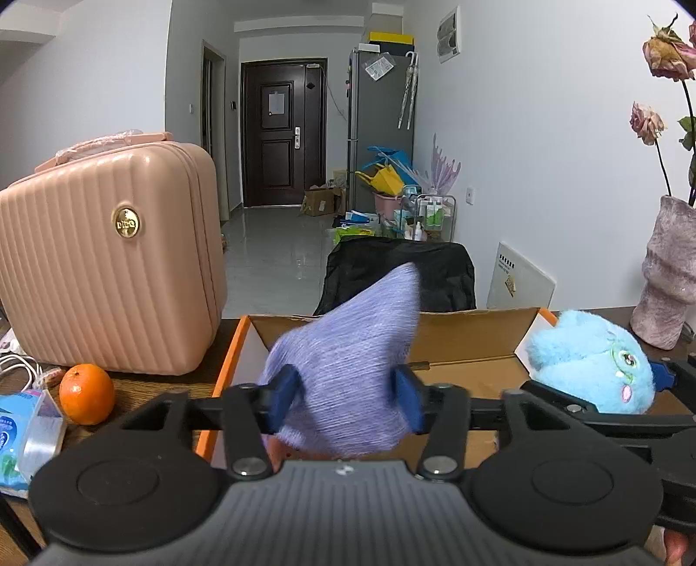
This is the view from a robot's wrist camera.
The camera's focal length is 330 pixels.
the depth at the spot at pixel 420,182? 81.0 inches
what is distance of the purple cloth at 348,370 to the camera 5.4 inches
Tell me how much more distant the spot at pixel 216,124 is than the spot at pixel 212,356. 110.7 inches
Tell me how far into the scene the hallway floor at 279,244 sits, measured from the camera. 120.5 inches
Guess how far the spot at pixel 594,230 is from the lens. 29.4 inches
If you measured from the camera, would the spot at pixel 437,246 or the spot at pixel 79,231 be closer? The spot at pixel 79,231
